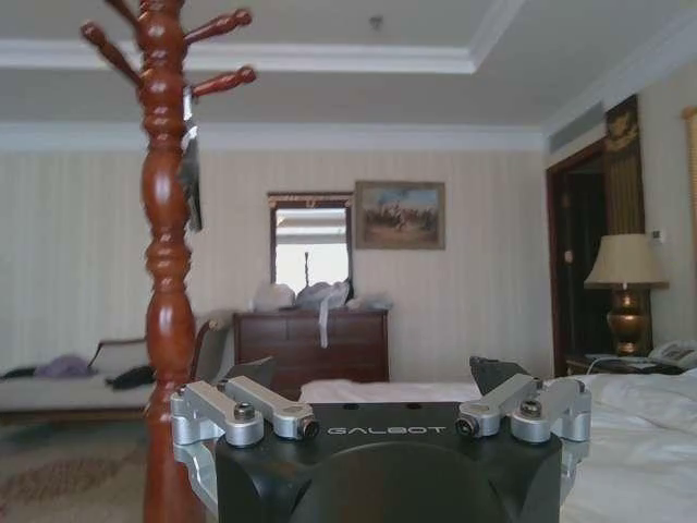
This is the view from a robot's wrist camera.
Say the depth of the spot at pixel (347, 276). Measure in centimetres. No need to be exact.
374
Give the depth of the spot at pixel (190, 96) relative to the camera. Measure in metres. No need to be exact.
0.71
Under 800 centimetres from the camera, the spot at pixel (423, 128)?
Yep.
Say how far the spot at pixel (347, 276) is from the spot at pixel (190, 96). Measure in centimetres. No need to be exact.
306
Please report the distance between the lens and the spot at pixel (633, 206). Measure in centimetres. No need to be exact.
281
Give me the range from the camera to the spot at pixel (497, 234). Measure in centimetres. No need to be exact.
391
